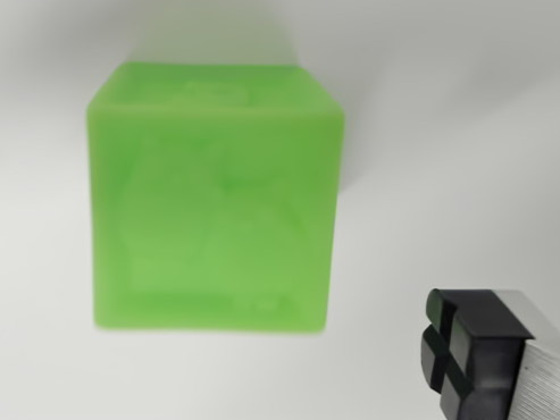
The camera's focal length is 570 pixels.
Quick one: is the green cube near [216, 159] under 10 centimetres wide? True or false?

true

